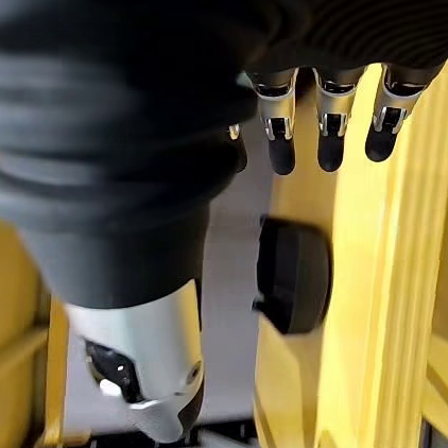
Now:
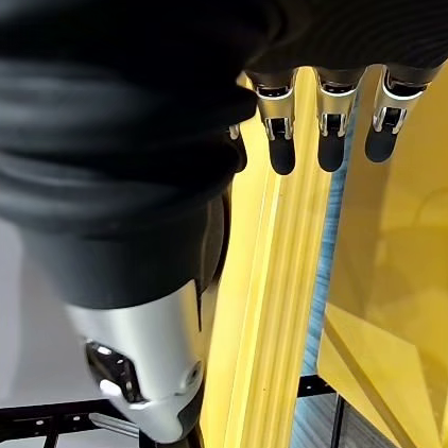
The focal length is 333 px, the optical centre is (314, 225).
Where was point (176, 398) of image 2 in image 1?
on the gripper
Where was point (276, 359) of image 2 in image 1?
[398, 423]
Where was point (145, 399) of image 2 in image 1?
on the gripper
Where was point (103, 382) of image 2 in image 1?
on the gripper
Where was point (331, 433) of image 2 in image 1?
out of view
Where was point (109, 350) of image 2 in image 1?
on the gripper
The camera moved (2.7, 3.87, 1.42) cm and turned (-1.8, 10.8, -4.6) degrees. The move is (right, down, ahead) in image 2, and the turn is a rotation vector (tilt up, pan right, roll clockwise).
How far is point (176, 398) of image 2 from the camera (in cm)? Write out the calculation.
In image 1: it moves with the camera, so can't triangulate
Depth by eye ≈ 7.8 cm
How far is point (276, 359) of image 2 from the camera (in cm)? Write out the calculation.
In image 1: (398, 423)
Lens distortion: small
Corrected for the turn = (398, 423) rotated by (1.8, -10.8, 4.6) degrees = (318, 408)
Parallax in y = 408 − 359 = 49 px
Pixels from centre = 408 − 225 = 183 px
Depth = (focal length × move down − pixels from centre × move ahead) ÷ parallax = (333 × 3.87 − 183 × 1.42) ÷ 49 = (1288.71 − 259.86) ÷ 49 = 1028.85 ÷ 49 = 21.0 cm
